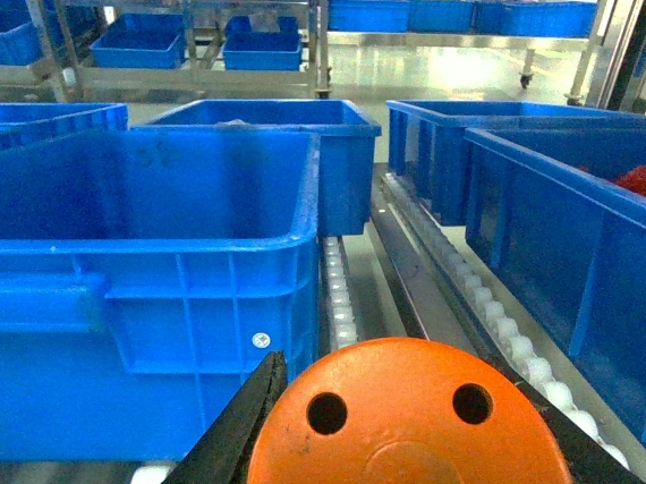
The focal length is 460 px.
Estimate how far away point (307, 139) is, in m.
0.601
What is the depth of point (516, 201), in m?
0.520
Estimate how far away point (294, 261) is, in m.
0.239
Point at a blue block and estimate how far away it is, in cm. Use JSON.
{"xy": [353, 135], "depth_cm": 63.9}
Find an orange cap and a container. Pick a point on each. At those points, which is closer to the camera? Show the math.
Orange cap: pixel (400, 434), depth ≈ 6.3 cm
Container: pixel (141, 260), depth ≈ 23.0 cm
Depths: 6.3 < 23.0
Answer: orange cap
